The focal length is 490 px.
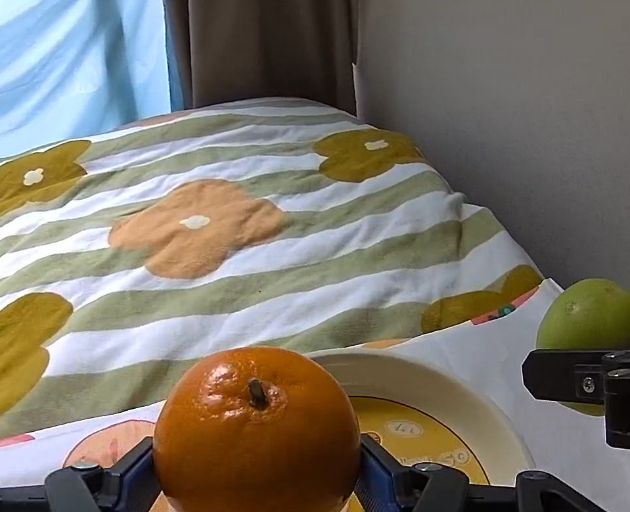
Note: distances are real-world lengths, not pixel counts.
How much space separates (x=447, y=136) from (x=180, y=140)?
613 mm

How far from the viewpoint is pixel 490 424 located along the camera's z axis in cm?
26.7

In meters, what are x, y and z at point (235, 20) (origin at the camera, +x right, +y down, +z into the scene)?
(-0.198, -0.660, 1.237)

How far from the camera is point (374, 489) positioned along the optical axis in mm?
107

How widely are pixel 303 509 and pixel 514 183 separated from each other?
0.982 m

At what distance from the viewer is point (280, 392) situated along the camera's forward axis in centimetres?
11.8

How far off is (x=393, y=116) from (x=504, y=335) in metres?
1.038

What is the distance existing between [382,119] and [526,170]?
0.534m

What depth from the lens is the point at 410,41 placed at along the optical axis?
1.123 metres

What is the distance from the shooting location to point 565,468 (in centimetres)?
26.9

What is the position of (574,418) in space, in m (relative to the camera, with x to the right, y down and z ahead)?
(0.188, 0.106, 0.300)

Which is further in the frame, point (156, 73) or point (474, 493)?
point (156, 73)

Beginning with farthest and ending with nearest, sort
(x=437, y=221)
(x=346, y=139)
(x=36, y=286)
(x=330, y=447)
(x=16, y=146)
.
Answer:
(x=16, y=146), (x=346, y=139), (x=437, y=221), (x=36, y=286), (x=330, y=447)

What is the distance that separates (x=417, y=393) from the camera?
0.298 metres

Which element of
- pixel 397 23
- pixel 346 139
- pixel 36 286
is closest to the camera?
pixel 36 286

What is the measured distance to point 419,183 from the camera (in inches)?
33.73

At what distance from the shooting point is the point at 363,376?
11.96 inches

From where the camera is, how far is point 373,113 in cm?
138.3

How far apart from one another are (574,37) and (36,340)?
0.976 metres

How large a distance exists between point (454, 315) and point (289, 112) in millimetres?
767

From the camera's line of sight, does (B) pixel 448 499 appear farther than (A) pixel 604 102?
No

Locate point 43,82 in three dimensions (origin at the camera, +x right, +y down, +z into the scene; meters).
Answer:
(-0.772, -0.547, 1.228)
